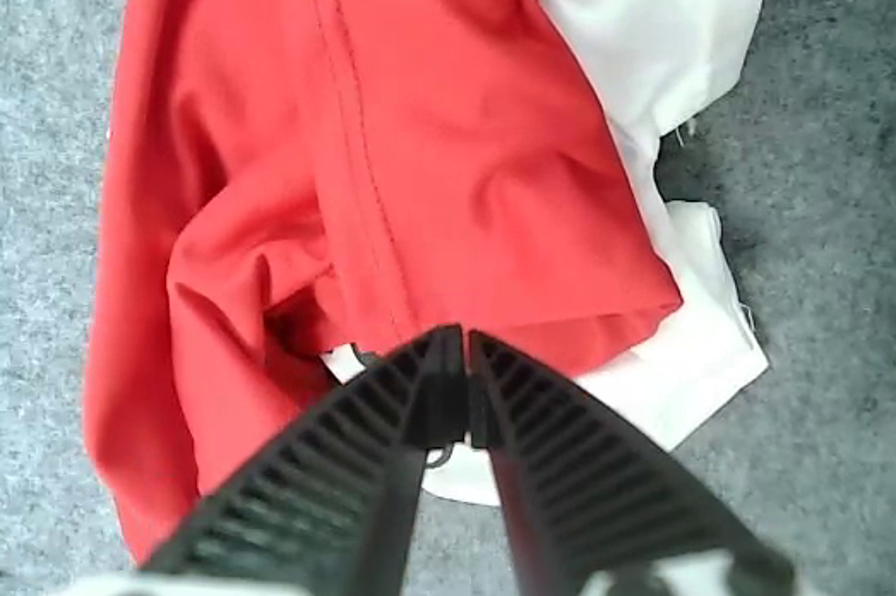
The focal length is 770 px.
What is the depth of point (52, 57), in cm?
27.0
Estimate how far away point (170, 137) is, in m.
0.205
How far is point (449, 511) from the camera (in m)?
0.271
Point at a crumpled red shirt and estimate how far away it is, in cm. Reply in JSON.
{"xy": [372, 95], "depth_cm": 18.7}
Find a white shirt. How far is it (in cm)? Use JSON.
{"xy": [662, 28], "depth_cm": 21.5}
